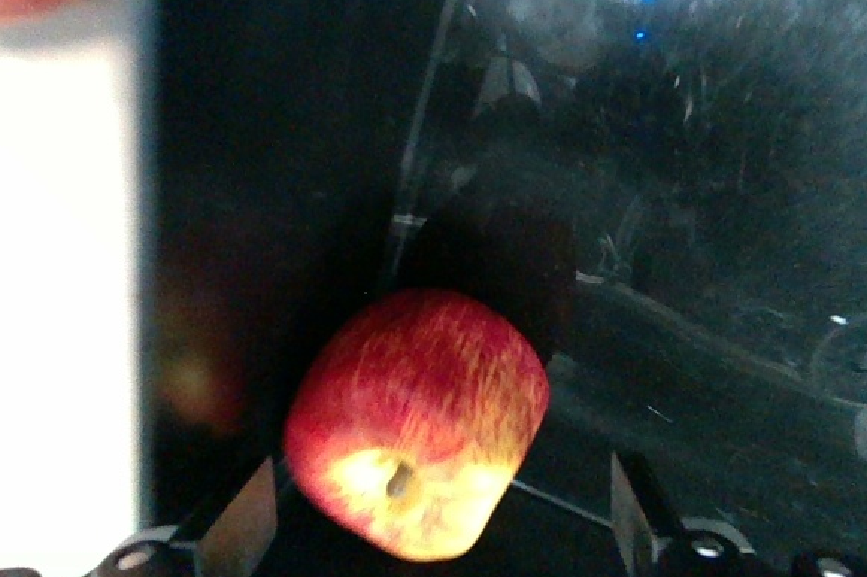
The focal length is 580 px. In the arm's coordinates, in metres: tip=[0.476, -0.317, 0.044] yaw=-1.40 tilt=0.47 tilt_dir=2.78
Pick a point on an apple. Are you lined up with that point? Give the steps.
Apple: pixel (418, 419)
Going straight down, the gripper lands at: (445, 466)
Offset right in the image ~ -0.004 m
Offset up in the image ~ 0.023 m
Image right, in the arm's axes = (cos(yaw), sin(yaw)) = (cos(-1.40), sin(-1.40)) = (0.170, -0.985)
Image up, in the arm's axes = (-sin(yaw), cos(yaw)) = (0.985, 0.170)
Move = offset right * image right + offset up * image up = -0.004 * (0.170, -0.985) + 0.023 * (0.985, 0.170) = (0.022, 0.008) m
Target = tip + move = (0.476, -0.317) + (0.022, 0.008) = (0.498, -0.309) m
Length of the move = sqrt(0.022**2 + 0.008**2) = 0.023 m
Lined up (within 0.02 m)? 0.023 >= 0.02, so no
